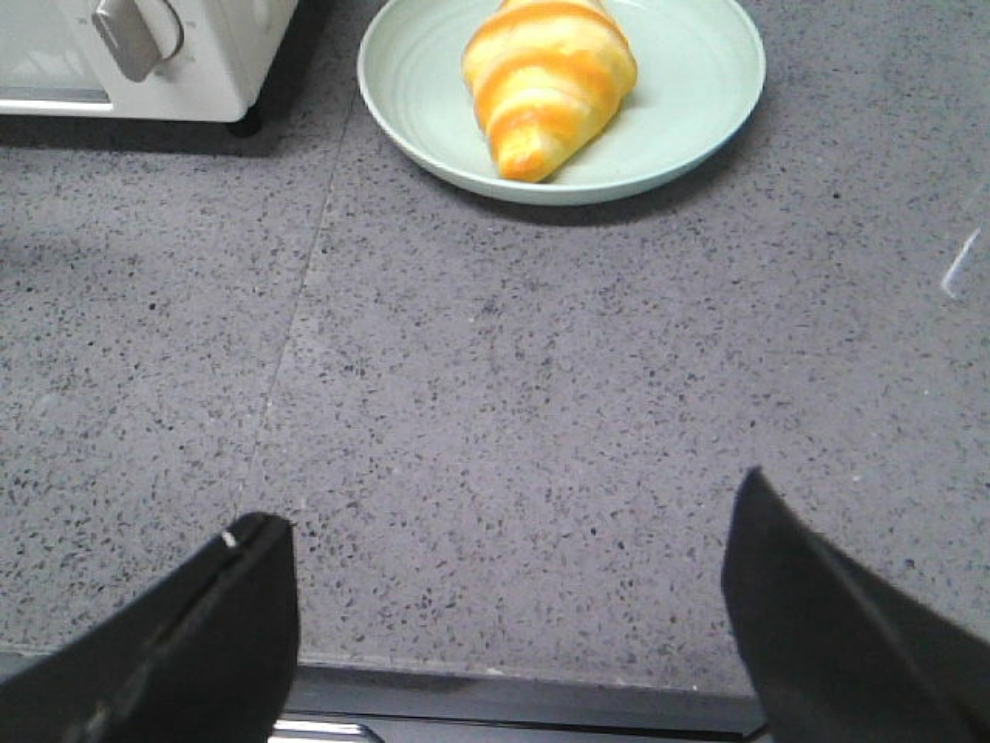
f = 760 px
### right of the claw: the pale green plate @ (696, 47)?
yes

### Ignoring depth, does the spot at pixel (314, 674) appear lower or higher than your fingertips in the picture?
lower

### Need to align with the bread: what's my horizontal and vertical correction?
2.1 cm to the right; 7.0 cm up

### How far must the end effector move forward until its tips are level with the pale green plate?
roughly 33.3 cm

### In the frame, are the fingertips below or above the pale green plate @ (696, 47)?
below

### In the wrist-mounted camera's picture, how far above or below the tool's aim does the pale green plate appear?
8.0 cm up

